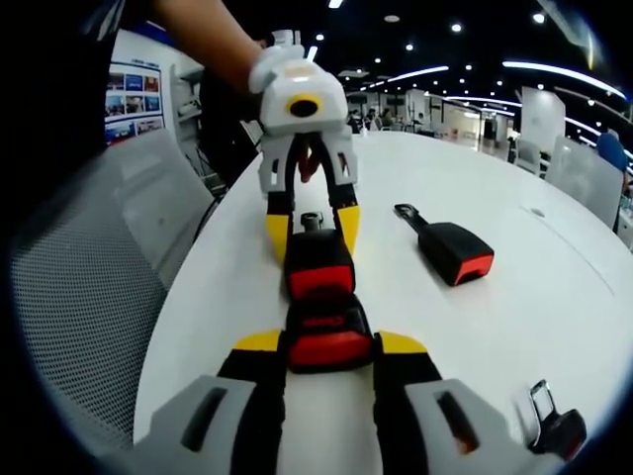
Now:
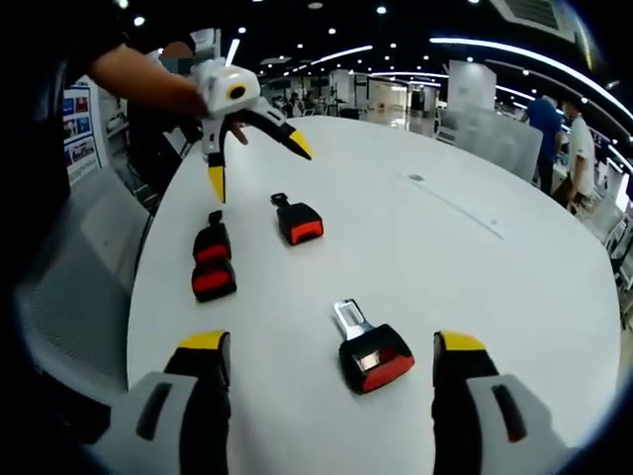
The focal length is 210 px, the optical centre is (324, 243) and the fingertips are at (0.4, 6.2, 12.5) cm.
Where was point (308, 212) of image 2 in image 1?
[471, 238]
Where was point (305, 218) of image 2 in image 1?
[473, 247]
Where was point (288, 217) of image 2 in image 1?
[444, 241]
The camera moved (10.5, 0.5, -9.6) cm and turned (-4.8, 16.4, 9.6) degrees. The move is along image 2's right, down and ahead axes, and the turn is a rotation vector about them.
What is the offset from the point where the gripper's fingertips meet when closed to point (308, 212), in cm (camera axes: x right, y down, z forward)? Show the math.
Match in image 1: (471, 238)
Lens distortion: too large to triangulate
Estimated depth ≈ 28.3 cm
Right of the camera = (x - centre x) · depth / focal length = (308 - 324) · 28.3 / 210 = -2.2 cm
Down from the camera = (y - centre y) · depth / focal length = (212 - 243) · 28.3 / 210 = -4.2 cm
Offset = (right, down, depth) - fingertips = (-2.2, -4.2, 28.3) - (0.4, 6.2, 12.5) = (-2.6, -10.4, 15.8) cm
Between the fingers? no
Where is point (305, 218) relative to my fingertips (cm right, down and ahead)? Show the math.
Match in image 1: (473, 247)
Lens distortion: too large to triangulate
Estimated depth ≈ 27.0 cm
Right of the camera = (x - centre x) · depth / focal length = (305 - 324) · 27.0 / 210 = -2.4 cm
Down from the camera = (y - centre y) · depth / focal length = (218 - 243) · 27.0 / 210 = -3.2 cm
Offset = (right, down, depth) - fingertips = (-2.4, -3.2, 27.0) - (0.4, 6.2, 12.5) = (-2.8, -9.4, 14.5) cm
Between the fingers? no
